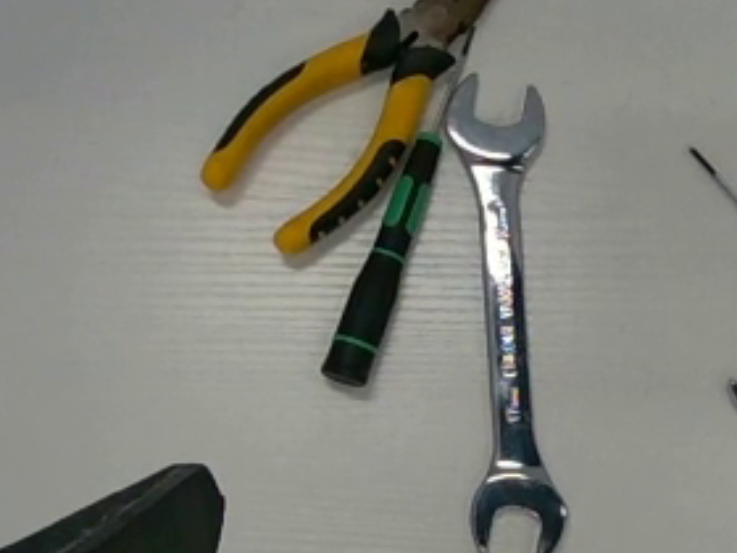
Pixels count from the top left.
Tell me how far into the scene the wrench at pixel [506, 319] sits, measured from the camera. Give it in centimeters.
37.1 cm.
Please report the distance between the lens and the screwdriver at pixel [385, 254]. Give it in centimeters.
37.3 cm.
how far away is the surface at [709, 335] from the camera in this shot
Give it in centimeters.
36.4 cm.
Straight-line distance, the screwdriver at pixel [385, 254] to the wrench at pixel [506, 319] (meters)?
0.049 m.
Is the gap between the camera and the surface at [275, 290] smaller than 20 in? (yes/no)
Yes.
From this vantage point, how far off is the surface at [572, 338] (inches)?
14.5 in.
